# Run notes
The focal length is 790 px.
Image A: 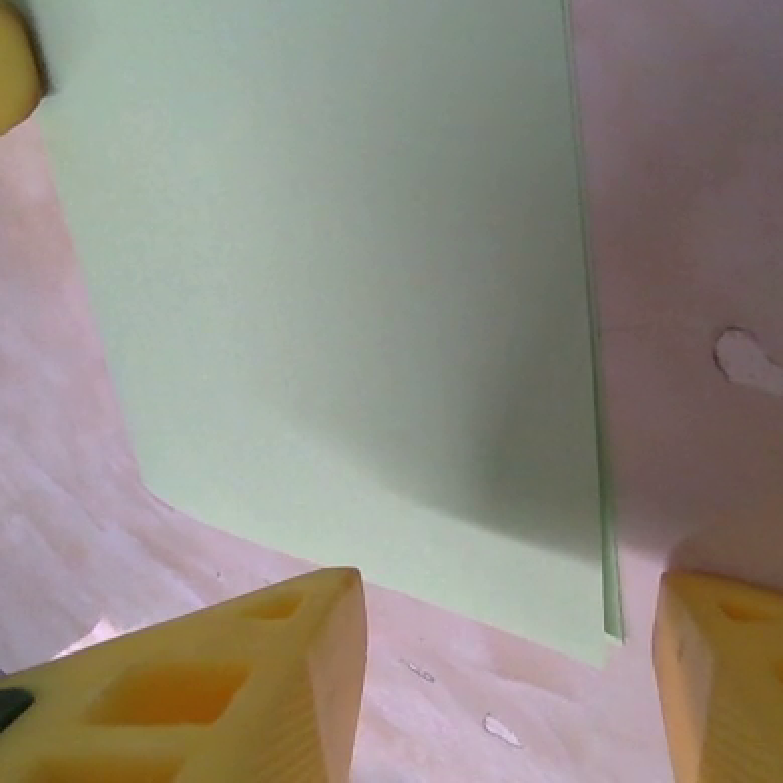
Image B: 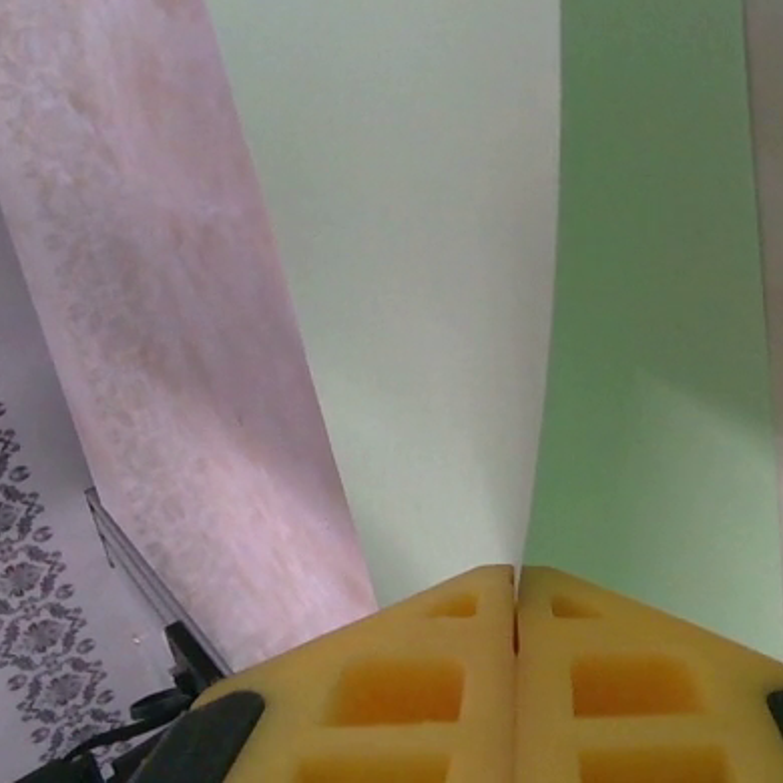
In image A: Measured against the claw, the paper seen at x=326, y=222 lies left.
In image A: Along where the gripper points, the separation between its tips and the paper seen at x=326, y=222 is 2.4 centimeters.
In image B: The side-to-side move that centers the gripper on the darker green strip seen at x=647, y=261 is 1.9 centimeters right.
